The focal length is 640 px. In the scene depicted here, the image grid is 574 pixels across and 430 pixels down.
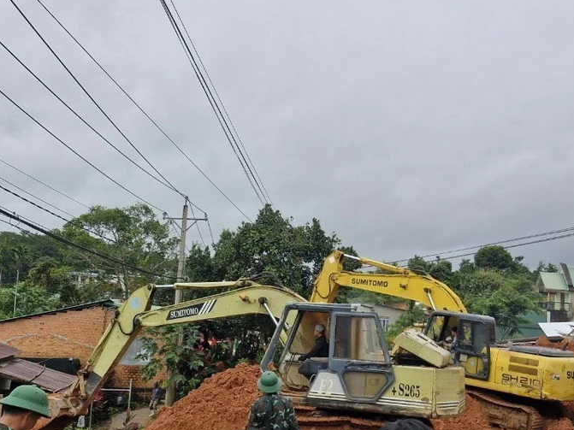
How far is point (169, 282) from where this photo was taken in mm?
32266

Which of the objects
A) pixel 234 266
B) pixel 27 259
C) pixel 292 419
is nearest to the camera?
pixel 292 419

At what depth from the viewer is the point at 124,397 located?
1999 centimetres

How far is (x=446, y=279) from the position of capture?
37.7m

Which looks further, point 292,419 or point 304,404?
point 304,404

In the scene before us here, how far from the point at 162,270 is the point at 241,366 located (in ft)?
81.6

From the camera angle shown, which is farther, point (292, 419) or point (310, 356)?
point (310, 356)

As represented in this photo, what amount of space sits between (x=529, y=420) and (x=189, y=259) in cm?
1354

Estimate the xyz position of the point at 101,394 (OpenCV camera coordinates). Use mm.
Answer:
(-5296, 5151, 18576)

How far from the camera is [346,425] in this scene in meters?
8.97

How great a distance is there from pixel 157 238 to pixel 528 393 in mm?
27957

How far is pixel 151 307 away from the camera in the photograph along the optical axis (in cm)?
1114

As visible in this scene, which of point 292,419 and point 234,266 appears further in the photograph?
point 234,266

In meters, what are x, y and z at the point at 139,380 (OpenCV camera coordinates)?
(-4.70, 5.33, 20.75)

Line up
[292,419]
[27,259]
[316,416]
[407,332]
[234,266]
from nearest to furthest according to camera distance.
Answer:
[292,419], [316,416], [407,332], [234,266], [27,259]

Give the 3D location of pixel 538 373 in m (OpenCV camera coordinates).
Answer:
(4.54, 2.86, 11.32)

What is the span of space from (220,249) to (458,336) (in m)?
11.0

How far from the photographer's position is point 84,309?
2294cm

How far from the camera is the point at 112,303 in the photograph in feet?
75.4

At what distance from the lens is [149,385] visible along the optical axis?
2090 cm

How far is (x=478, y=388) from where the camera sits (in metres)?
12.2

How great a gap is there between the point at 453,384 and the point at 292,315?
2647 millimetres

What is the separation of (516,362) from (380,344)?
13.4 feet
